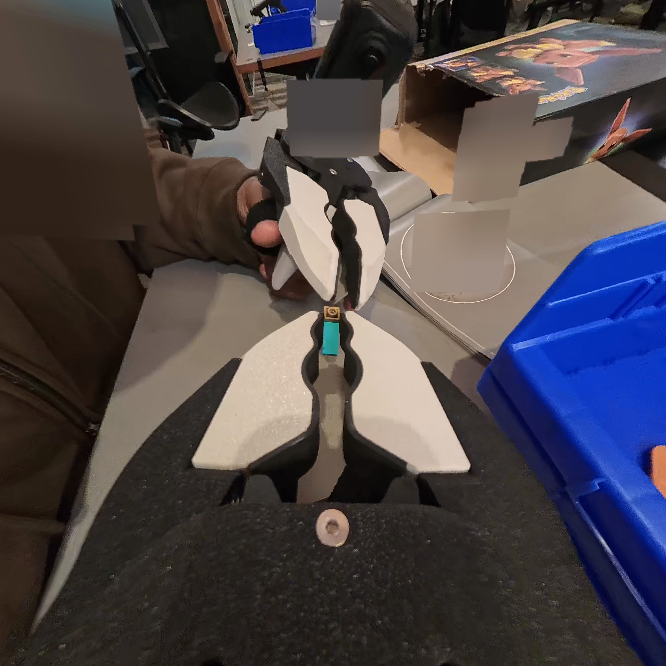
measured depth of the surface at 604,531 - 10.9 cm
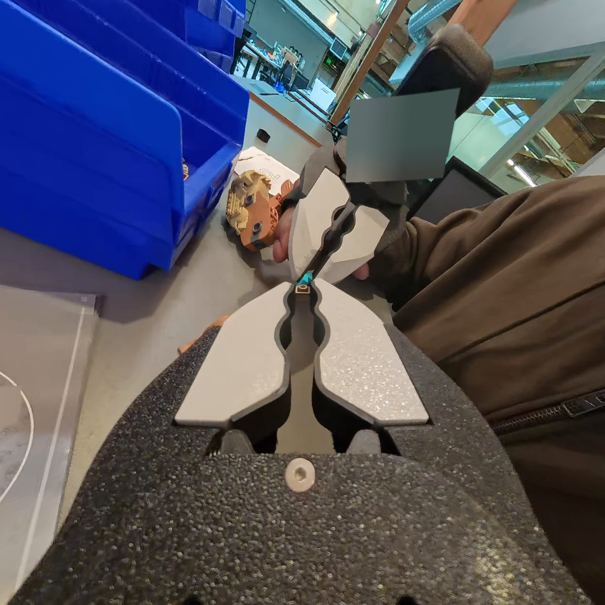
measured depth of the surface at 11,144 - 12.9 cm
